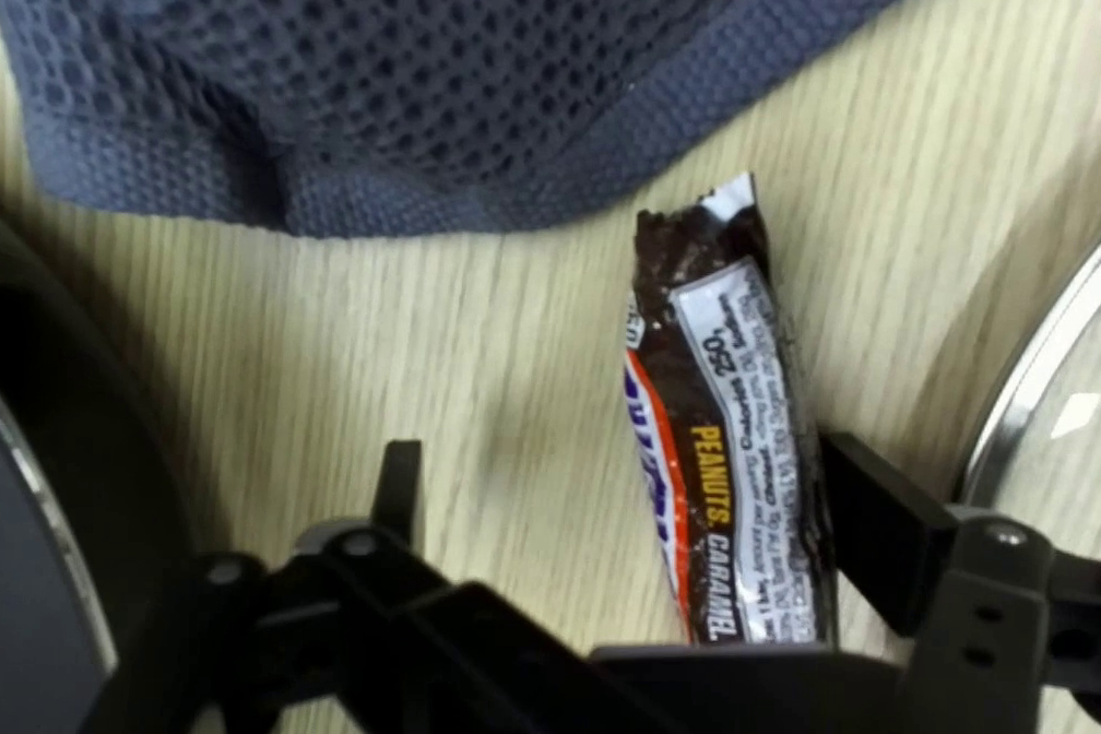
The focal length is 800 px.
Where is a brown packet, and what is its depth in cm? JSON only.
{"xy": [719, 416], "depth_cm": 14.2}
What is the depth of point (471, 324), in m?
0.179
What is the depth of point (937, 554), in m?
0.122
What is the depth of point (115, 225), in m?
0.197
